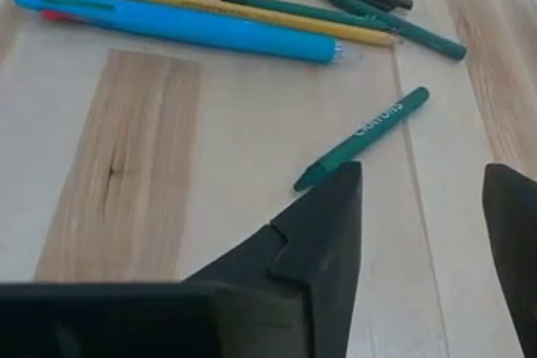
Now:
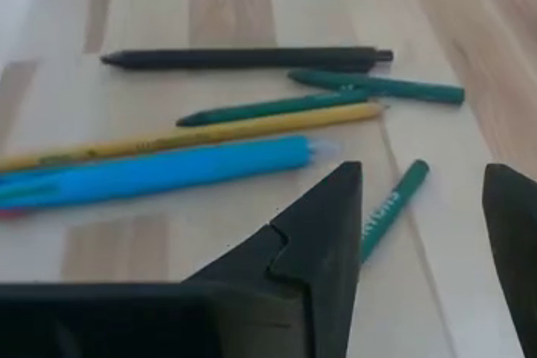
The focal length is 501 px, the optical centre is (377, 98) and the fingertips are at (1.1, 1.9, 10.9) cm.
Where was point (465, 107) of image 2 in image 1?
[463, 65]
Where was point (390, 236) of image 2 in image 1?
[389, 135]
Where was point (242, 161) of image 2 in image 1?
[278, 41]
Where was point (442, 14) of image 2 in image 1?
out of view
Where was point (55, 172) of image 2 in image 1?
out of view
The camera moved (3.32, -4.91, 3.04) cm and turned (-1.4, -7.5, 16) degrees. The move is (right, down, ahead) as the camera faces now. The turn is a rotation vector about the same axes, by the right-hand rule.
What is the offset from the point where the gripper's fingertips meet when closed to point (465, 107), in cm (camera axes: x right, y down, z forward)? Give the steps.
Same point in image 1: (463, 65)
Lens distortion: small
Without the rotation = (463, 65) rotated by (1.4, 7.5, -16) degrees = (517, 19)
Shift in y = 19 - 107 = -88 px
Pixels from centre = 19 - 98 = -79 px
Depth = (focal length × move down - pixels from centre × move ahead) / shift = (501 × (-4.91) - (-79) × 3.04) / (-88) = (-2459.91 - (-240.16)) / (-88) = -2219.75 / (-88) = 25.2 cm
Right of the camera = (x - centre x) × depth / focal length = (465 - 377) × 25.2 / 501 = 4.4 cm
Down from the camera = (y - centre y) × depth / focal length = (107 - 98) × 25.2 / 501 = 0.5 cm
From the fingertips = (right, down, depth) - fingertips = (4.4, 0.5, 25.2) - (1.1, 1.9, 10.9) = (3.3, -1.4, 14.3) cm
Would closing now pinch that exact spot? no
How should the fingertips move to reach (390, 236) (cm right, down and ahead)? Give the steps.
Same point in image 1: (389, 135)
Lens distortion: small
Without the rotation = (389, 135) rotated by (1.4, 7.5, -16) degrees = (462, 109)
Shift in y = 109 - 236 = -127 px
Pixels from centre = 109 - 98 = 11 px
Depth = (focal length × move down - pixels from centre × move ahead) / shift = (501 × (-4.91) - 11 × 3.04) / (-127) = (-2459.91 - 33.44) / (-127) = -2493.35 / (-127) = 19.6 cm
Right of the camera = (x - centre x) × depth / focal length = (390 - 377) × 19.6 / 501 = 0.5 cm
Down from the camera = (y - centre y) × depth / focal length = (236 - 98) × 19.6 / 501 = 5.4 cm
From the fingertips = (right, down, depth) - fingertips = (0.5, 5.4, 19.6) - (1.1, 1.9, 10.9) = (-0.6, 3.5, 8.7) cm
Would closing now pinch that exact spot? no
